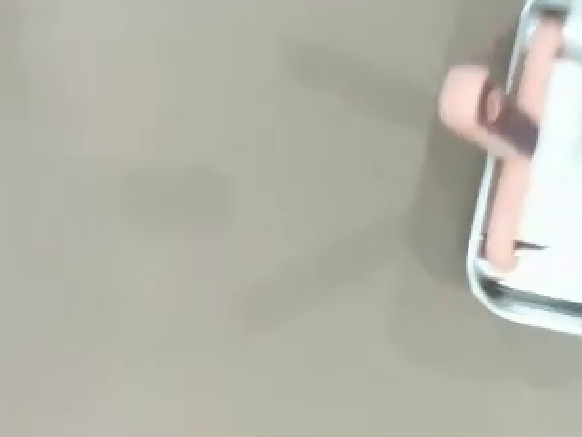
Depth of the spot at (23, 75) from the viewer? About 41.3 centimetres.
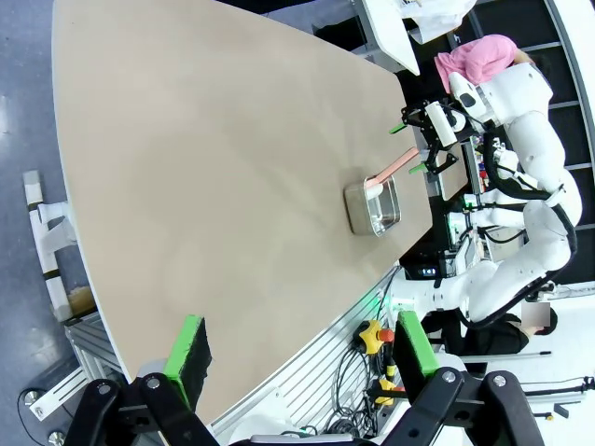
Depth of the table at (205, 167) from the viewer? About 42.7 centimetres.
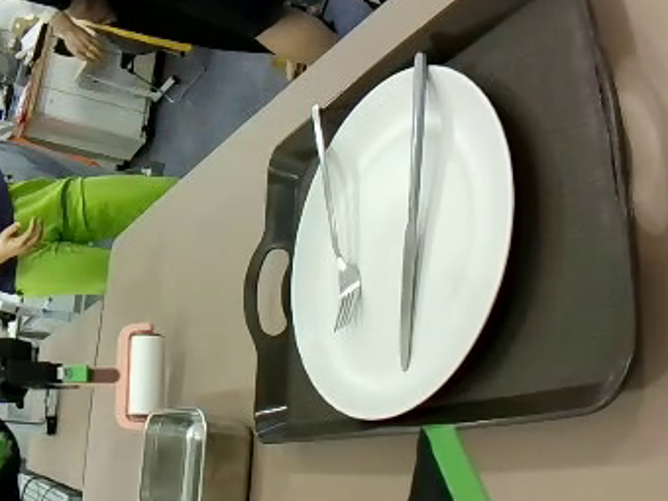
Depth of the plate at (464, 248) from the viewer? About 45.3 centimetres.
